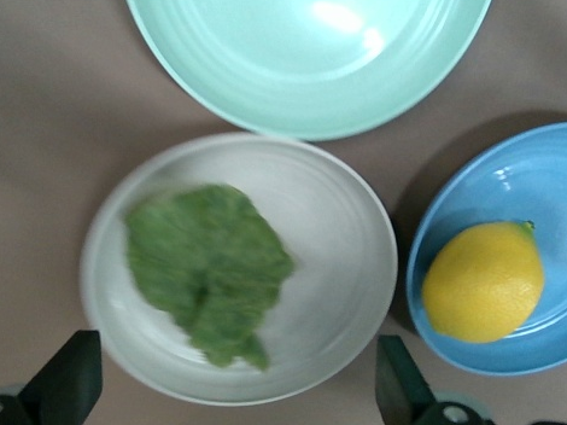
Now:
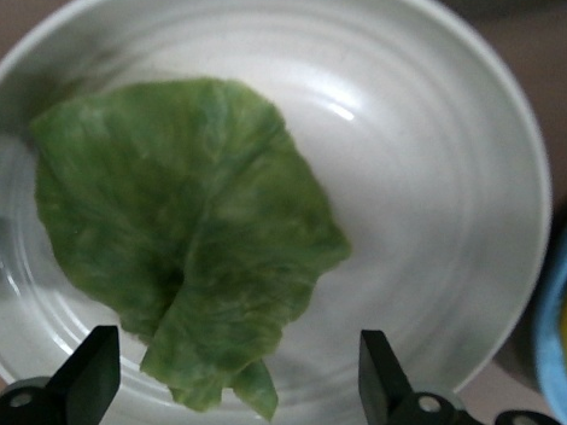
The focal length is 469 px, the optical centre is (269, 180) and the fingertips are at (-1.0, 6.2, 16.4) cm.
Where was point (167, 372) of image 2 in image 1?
[203, 345]
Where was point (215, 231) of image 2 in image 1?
[221, 263]
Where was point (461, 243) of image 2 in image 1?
[358, 256]
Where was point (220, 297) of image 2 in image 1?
[228, 298]
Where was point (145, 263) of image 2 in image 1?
[186, 284]
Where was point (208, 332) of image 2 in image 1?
[223, 319]
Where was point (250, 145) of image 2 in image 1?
[235, 216]
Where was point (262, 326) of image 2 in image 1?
[253, 313]
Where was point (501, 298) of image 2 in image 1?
[382, 284]
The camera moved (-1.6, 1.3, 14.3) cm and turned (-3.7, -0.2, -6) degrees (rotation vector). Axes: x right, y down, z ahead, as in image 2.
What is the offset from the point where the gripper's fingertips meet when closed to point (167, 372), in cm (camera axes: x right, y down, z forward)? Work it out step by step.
Same point in image 1: (203, 345)
Lens distortion: small
With the camera's turn undone = (203, 345) rotated by (3.7, 0.2, 6) degrees = (191, 304)
Parallax in y = 304 - 372 = -68 px
Pixels from centre = 304 - 180 = 124 px
Depth = (focal length * move down - pixels from centre * move ahead) / parallax = (469 * 1.3 - 124 * 14.3) / (-68) = (609.7 - 1773.2) / (-68) = -1163.5 / (-68) = 17.1 cm
Right of the camera = (x - centre x) * depth / focal length = (167 - 269) * 17.1 / 469 = -3.7 cm
Down from the camera = (y - centre y) * depth / focal length = (372 - 180) * 17.1 / 469 = 7.0 cm
From the fingertips = (right, down, depth) - fingertips = (-3.7, 7.0, 17.1) - (-1.0, 6.2, 16.4) = (-2.7, 0.8, 0.7) cm
Would the fingertips close on that exact spot? maybe
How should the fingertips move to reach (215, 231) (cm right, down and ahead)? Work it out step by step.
Same point in image 1: (221, 263)
Lens distortion: small
With the camera's turn undone = (221, 263) rotated by (3.7, 0.2, 6) degrees = (216, 227)
Parallax in y = 227 - 231 = -4 px, too small to triangulate
Depth by eye ~ 15.7 cm
Right of the camera = (x - centre x) * depth / focal length = (215 - 269) * 15.7 / 469 = -1.8 cm
Down from the camera = (y - centre y) * depth / focal length = (231 - 180) * 15.7 / 469 = 1.7 cm
From the fingertips = (right, down, depth) - fingertips = (-1.8, 1.7, 15.7) - (-1.0, 6.2, 16.4) = (-0.8, -4.5, -0.7) cm
Would the fingertips close on that exact spot? no
